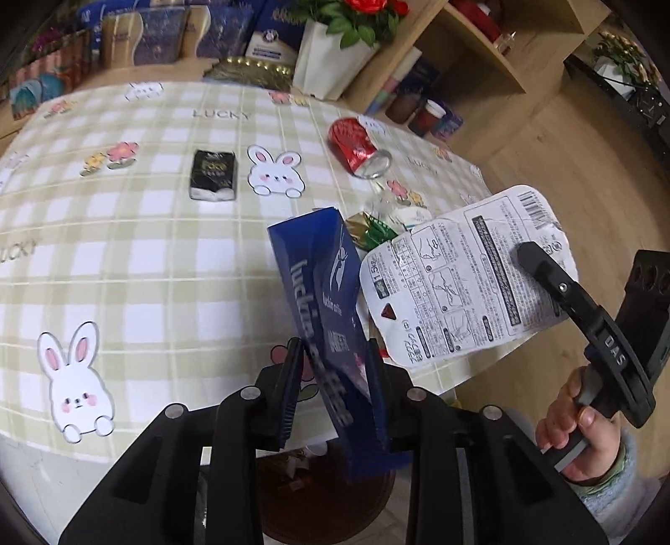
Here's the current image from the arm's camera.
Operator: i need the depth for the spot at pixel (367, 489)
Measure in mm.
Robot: About 342mm.
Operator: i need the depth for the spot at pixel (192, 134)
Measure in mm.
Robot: About 262mm.
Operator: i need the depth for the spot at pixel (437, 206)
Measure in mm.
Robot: About 436mm.
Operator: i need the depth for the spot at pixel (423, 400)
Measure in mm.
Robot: About 70mm.
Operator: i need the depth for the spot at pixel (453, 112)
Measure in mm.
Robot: About 675mm.
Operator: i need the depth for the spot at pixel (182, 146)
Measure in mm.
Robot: About 247mm.
